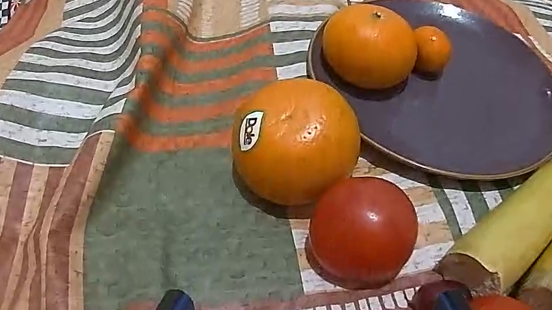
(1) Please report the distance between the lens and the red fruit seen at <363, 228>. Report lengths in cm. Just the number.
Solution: 16.6
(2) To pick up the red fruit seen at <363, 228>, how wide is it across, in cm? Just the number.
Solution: 4.8
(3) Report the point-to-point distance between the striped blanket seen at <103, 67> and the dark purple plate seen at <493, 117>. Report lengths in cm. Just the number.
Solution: 29.0
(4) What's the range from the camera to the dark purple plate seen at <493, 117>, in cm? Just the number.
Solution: 26.3
